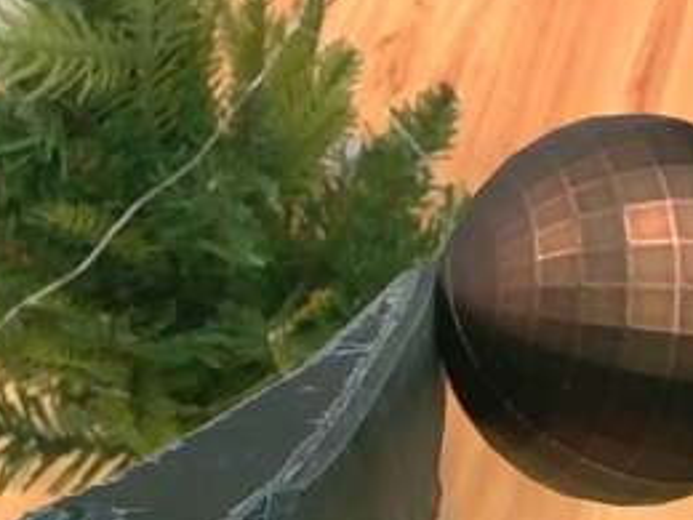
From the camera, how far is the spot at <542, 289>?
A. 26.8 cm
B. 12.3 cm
B.
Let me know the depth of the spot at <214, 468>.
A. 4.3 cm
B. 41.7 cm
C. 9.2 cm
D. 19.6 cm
C.
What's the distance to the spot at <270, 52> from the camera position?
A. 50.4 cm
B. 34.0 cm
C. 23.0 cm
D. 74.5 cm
B.
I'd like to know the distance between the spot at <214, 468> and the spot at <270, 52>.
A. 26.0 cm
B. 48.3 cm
A.
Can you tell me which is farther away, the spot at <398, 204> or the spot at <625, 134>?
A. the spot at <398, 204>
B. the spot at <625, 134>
A.
